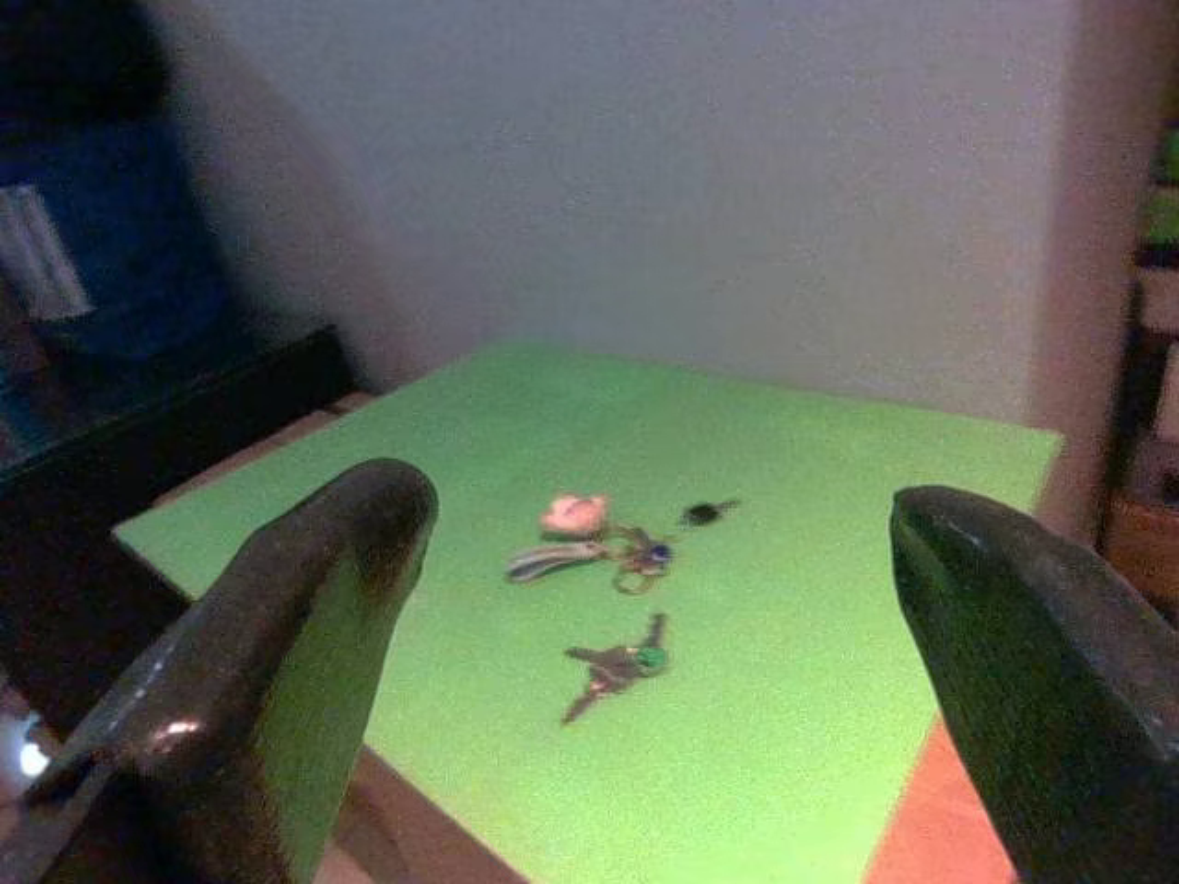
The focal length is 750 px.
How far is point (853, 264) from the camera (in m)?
0.558
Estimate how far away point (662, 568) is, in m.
0.463
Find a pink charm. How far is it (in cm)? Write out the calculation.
Pixel: (575, 516)
Edges: (542, 516), (605, 516)
Apparent size = 605 - 542 = 63 px
True size ≈ 4.1 cm
Distance from the camera = focal length × true size / apparent size = 750 × 4.1 / 63 = 48.8 cm
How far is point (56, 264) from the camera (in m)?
0.962
